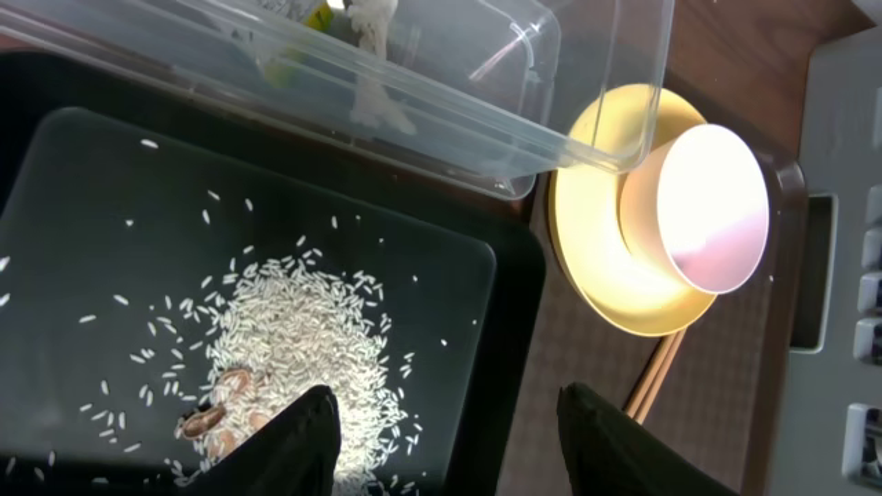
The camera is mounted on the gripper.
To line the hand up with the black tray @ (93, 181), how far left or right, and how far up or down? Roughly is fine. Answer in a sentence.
Aligning the claw with the black tray in the tool frame takes 163 millimeters left and 10 millimeters up.
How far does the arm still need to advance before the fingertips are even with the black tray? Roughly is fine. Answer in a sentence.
Ignoring sideways offset, the black tray is ahead of the fingertips along the approach axis by 128 millimeters.
